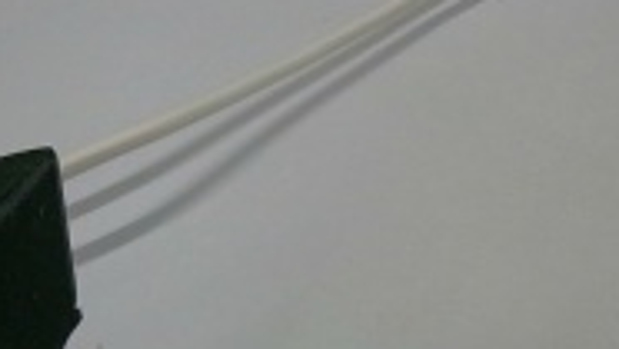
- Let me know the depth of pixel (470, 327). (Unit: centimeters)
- 20.5 cm
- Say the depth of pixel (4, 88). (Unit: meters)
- 0.311 m
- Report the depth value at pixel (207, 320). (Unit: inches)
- 8.3 in
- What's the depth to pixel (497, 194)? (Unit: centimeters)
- 25.0 cm
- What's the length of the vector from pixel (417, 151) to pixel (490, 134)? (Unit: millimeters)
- 30 mm
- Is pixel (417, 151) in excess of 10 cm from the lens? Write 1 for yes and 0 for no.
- 1
